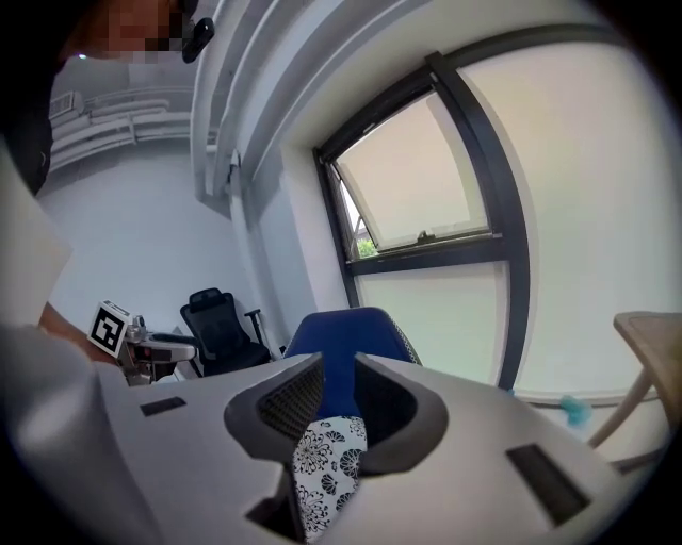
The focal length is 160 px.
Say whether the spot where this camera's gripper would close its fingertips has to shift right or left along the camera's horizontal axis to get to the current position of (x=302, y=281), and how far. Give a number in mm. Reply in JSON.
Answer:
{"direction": "left", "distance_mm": 238}

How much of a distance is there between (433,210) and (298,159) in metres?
0.900

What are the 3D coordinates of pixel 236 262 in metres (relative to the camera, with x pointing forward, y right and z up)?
(1.491, -1.094, 0.096)

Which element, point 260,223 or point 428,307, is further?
point 260,223

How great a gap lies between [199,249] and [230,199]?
58.6cm

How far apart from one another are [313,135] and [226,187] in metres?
1.019

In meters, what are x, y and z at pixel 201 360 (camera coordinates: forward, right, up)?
(0.965, -1.142, -0.727)

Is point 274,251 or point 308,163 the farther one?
point 274,251

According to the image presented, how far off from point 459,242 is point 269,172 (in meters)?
1.280

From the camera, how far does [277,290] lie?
1.401 meters

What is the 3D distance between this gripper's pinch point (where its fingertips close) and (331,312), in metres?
0.387

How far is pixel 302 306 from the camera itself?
1.075 m

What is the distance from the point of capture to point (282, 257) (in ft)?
3.703

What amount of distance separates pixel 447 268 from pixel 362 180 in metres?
0.795

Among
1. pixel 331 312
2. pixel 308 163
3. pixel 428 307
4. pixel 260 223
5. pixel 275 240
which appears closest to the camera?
pixel 331 312

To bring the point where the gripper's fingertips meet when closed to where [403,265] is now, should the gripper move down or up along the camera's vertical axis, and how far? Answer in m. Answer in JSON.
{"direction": "up", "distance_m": 0.083}

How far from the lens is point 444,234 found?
0.850m

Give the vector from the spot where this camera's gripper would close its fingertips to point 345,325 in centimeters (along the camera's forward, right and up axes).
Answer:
(34.0, 1.9, -10.1)

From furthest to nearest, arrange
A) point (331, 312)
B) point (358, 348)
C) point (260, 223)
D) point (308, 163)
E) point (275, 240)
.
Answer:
1. point (260, 223)
2. point (275, 240)
3. point (308, 163)
4. point (331, 312)
5. point (358, 348)

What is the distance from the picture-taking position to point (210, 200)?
4.371 feet

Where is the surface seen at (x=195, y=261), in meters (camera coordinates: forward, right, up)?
(1.230, -1.404, 0.099)

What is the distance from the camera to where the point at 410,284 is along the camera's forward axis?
81.9 centimetres

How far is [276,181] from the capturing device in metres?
0.960

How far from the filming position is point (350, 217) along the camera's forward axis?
110.7 cm

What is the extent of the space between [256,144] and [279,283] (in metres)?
1.150

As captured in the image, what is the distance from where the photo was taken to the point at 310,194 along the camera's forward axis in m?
0.957

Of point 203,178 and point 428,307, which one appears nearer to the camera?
point 428,307
